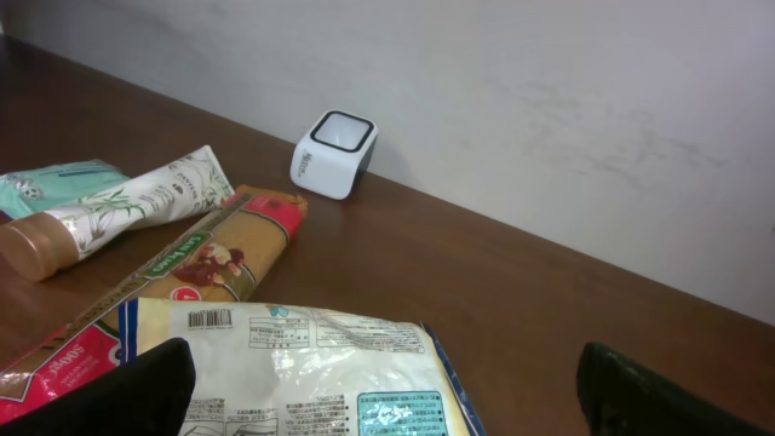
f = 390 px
Question: Sweeping a sheet leftward across the whole view, which ends up covered first: the tube or the barcode?
Answer: The barcode

Question: Panning a tight window horizontally from the barcode toward the tube: is that a pan to the left or right?
Answer: Left

Question: Using top-left origin pixel coordinates, which of the tube or the barcode has the maximum vertical coordinate?
Answer: The barcode

